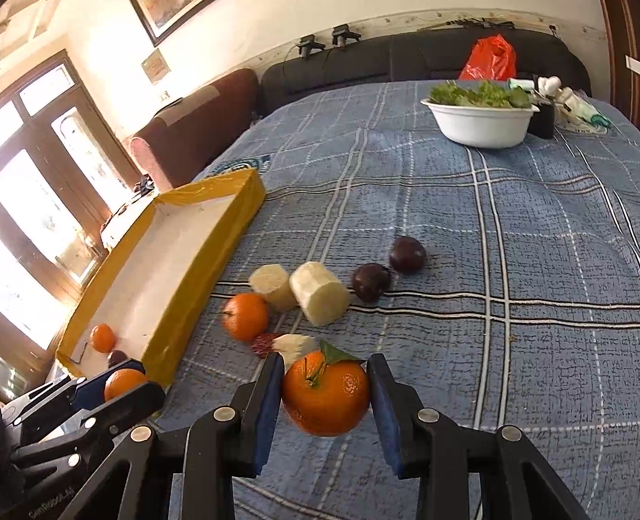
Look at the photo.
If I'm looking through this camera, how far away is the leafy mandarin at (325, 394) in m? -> 0.097
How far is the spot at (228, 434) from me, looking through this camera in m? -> 0.067
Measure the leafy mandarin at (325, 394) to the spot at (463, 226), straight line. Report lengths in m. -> 0.192
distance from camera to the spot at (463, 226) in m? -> 0.222
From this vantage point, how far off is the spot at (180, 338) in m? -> 0.225
